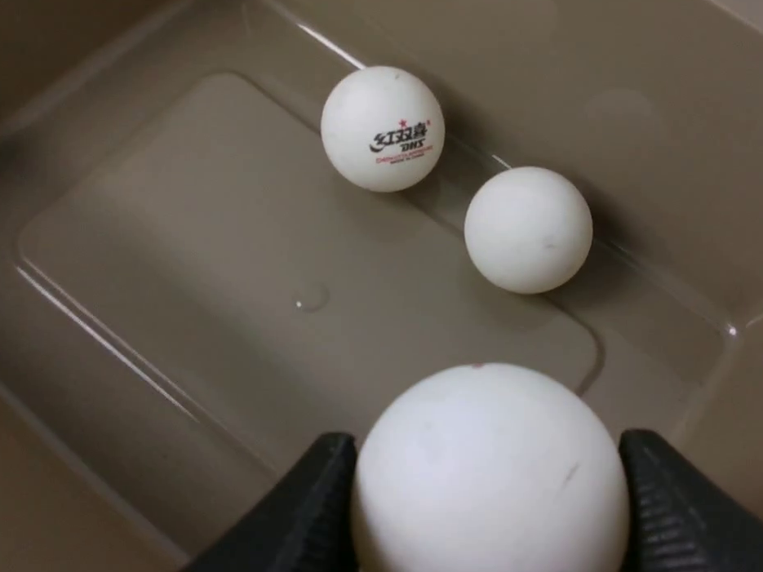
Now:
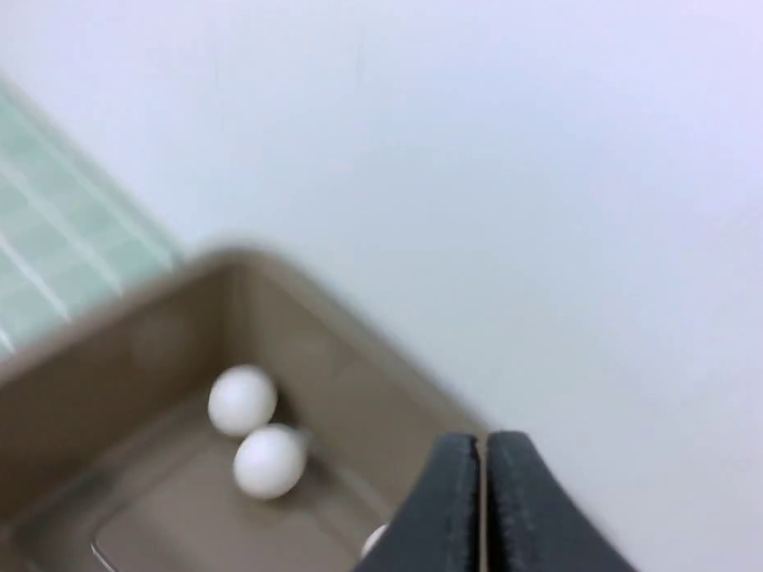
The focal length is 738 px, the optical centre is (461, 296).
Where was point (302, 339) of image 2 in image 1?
out of view
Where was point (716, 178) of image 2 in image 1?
out of view
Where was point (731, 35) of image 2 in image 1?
out of view
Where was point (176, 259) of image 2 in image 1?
out of view
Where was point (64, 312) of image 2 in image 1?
out of view
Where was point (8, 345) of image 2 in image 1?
out of view
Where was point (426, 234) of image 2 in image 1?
out of view
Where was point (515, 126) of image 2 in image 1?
out of view
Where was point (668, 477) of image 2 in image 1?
out of view
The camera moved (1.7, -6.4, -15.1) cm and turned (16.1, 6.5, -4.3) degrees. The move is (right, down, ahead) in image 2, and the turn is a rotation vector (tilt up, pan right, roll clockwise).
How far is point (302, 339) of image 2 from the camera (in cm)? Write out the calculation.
Match in image 1: out of view, so can't triangulate
Depth by eye ≈ 38.4 cm
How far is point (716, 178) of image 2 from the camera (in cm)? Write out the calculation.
Match in image 1: out of view, so can't triangulate
Depth by eye ≈ 23.9 cm
